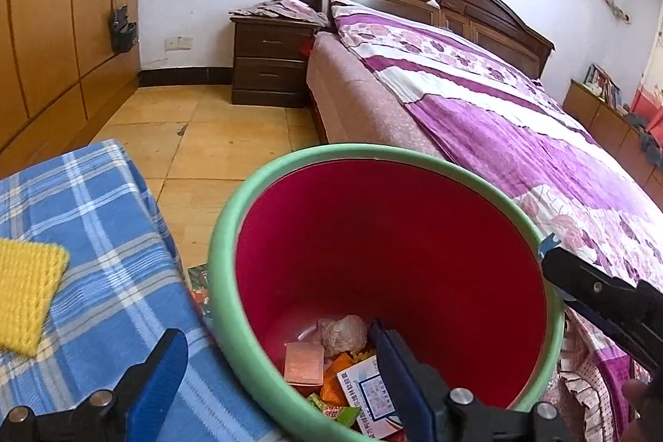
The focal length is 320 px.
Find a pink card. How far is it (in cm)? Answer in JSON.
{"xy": [304, 364], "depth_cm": 34.0}
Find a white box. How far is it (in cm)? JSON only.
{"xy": [372, 395], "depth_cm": 30.4}
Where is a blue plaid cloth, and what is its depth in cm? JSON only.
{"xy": [93, 229], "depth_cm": 20.4}
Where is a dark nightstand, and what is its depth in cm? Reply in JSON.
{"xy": [269, 59], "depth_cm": 145.3}
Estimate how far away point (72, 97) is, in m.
0.987
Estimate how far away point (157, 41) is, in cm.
156.5
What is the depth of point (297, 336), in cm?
38.3
